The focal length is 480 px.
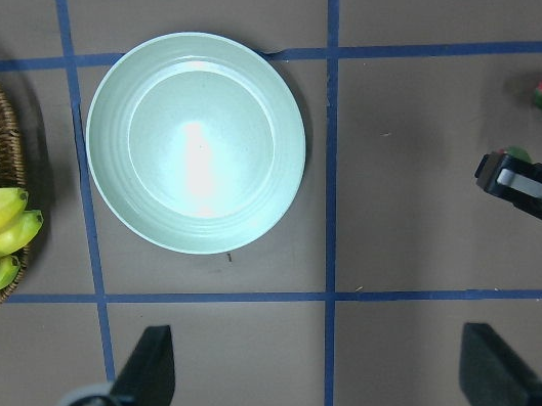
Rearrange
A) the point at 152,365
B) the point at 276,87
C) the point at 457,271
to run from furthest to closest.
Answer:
the point at 457,271 > the point at 276,87 > the point at 152,365

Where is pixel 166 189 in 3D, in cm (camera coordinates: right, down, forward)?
(-9.9, -1.3, 45.9)

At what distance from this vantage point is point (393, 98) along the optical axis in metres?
0.435

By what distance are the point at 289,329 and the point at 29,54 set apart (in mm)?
363

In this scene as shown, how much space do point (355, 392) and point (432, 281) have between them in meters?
0.150

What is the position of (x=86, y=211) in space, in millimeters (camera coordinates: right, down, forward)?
(-182, 8, 477)

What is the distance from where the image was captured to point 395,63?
42.8cm

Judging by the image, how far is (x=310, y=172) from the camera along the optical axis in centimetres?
45.6

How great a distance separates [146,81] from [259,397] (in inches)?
13.71

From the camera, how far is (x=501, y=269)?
1.541ft

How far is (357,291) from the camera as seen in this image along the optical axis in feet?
1.587

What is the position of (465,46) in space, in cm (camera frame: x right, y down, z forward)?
(17.1, -13.8, 42.1)

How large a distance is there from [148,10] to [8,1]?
0.408 ft

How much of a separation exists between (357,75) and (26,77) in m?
0.302

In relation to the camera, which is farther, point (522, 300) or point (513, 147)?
point (522, 300)

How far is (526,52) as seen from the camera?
42.0cm

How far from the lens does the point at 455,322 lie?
0.486m

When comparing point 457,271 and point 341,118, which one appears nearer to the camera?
point 341,118

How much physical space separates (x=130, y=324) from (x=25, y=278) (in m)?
0.118

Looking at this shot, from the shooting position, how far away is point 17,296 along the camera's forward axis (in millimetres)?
505

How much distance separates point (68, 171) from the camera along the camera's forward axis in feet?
1.535

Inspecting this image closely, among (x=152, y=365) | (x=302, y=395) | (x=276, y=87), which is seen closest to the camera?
(x=152, y=365)

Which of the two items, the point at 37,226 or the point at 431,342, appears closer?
the point at 37,226
